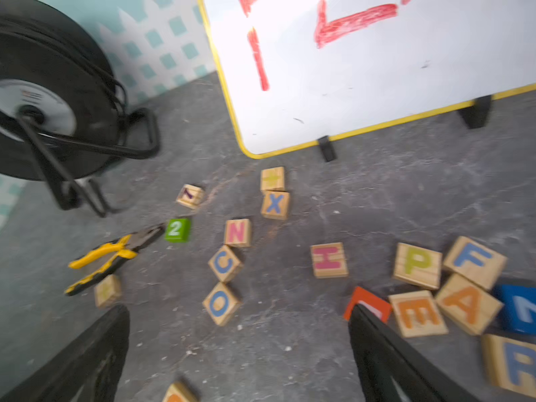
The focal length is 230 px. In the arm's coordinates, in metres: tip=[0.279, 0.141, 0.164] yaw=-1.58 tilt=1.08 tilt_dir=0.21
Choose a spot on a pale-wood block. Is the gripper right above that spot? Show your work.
Pale-wood block: at (417, 263)
Spot straight below the gripper: (303, 340)
Error right in the image ≈ 0.112 m
Error up in the image ≈ 0.054 m
Image right, in the arm's axes = (cos(yaw), sin(yaw)) = (cos(-1.58), sin(-1.58)) = (-0.009, -1.000)
Image up, in the arm's axes = (-sin(yaw), cos(yaw)) = (1.000, -0.009)
Move = error right × image right + error up × image up = 0.112 × (-0.009, -1.000) + 0.054 × (1.000, -0.009) = (0.053, -0.112) m
Goal = tip + move = (0.279, 0.141) + (0.053, -0.112) = (0.332, 0.029) m
Distance to move = √(0.053² + (-0.112)²) = 0.124 m
Lined up (within 0.02 m)? 0.124 ≥ 0.02, so no
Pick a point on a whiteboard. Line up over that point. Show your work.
Whiteboard: at (444, 52)
Spot straight below the gripper: (303, 340)
Error right in the image ≈ 0.186 m
Error up in the image ≈ 0.229 m
Image right, in the arm's axes = (cos(yaw), sin(yaw)) = (cos(-1.58), sin(-1.58)) = (-0.009, -1.000)
Image up, in the arm's axes = (-sin(yaw), cos(yaw)) = (1.000, -0.009)
Move = error right × image right + error up × image up = 0.186 × (-0.009, -1.000) + 0.229 × (1.000, -0.009) = (0.227, -0.188) m
Goal = tip + move = (0.279, 0.141) + (0.227, -0.188) = (0.506, -0.047) m
Distance to move = √(0.227² + (-0.188)²) = 0.295 m
Lined up before moving (within 0.02 m)? 0.295 ≥ 0.02, so no
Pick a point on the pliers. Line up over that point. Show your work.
Pliers: at (125, 246)
Spot straight below the gripper: (303, 340)
Error right in the image ≈ -0.248 m
Error up in the image ≈ 0.114 m
Image right, in the arm's axes = (cos(yaw), sin(yaw)) = (cos(-1.58), sin(-1.58)) = (-0.009, -1.000)
Image up, in the arm's axes = (-sin(yaw), cos(yaw)) = (1.000, -0.009)
Move = error right × image right + error up × image up = -0.248 × (-0.009, -1.000) + 0.114 × (1.000, -0.009) = (0.116, 0.247) m
Goal = tip + move = (0.279, 0.141) + (0.116, 0.247) = (0.395, 0.388) m
Distance to move = √(0.116² + 0.247²) = 0.273 m
Lined up before moving (within 0.02 m)? 0.273 ≥ 0.02, so no
